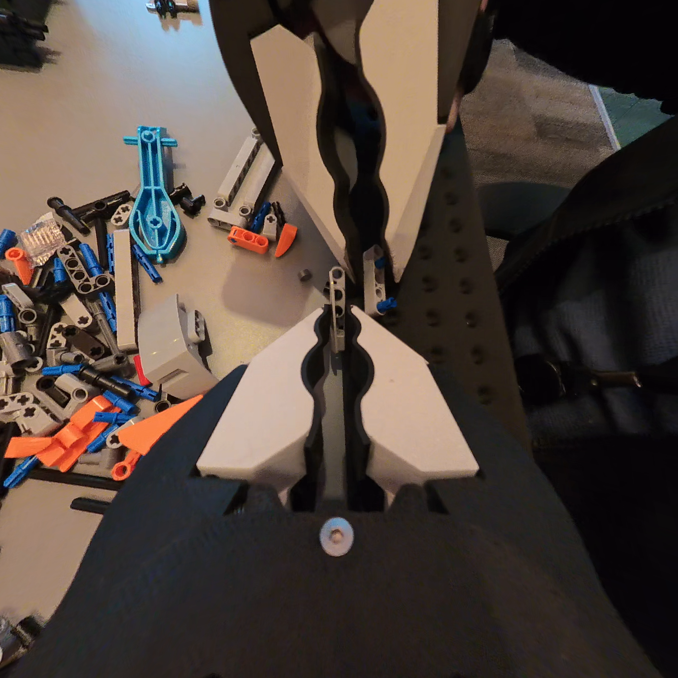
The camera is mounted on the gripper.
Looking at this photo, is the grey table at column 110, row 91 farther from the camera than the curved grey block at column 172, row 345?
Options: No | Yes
Yes

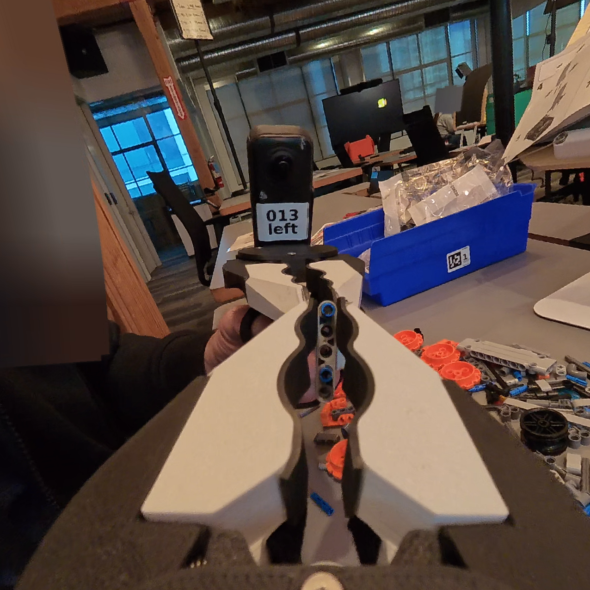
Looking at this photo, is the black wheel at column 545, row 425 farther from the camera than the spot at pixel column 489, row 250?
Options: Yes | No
No

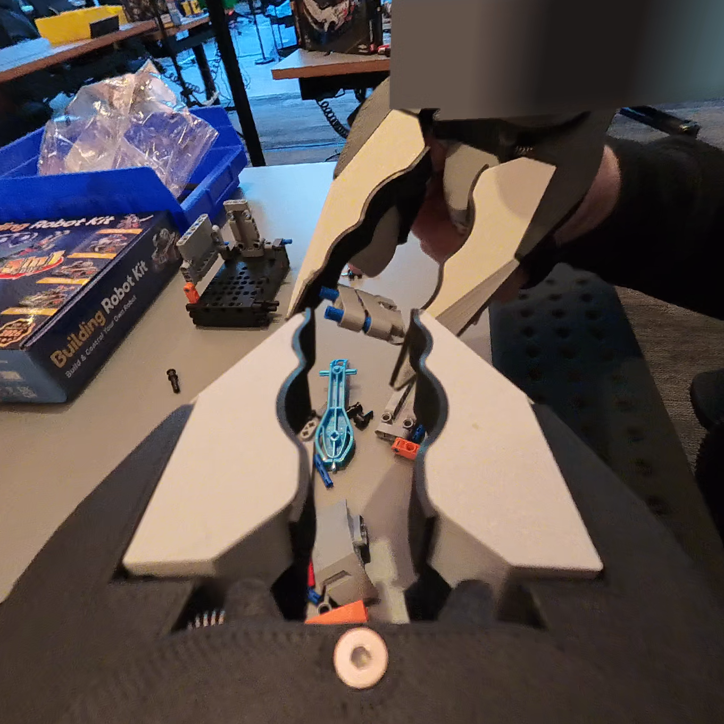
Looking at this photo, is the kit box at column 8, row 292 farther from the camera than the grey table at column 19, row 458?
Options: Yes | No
Yes

